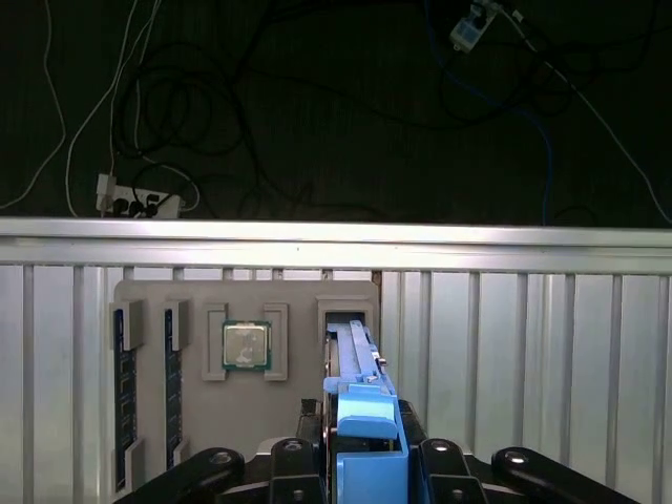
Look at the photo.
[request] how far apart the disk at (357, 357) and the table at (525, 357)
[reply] Approx. 216mm
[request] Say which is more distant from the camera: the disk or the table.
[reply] The table
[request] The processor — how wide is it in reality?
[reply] Approx. 36mm
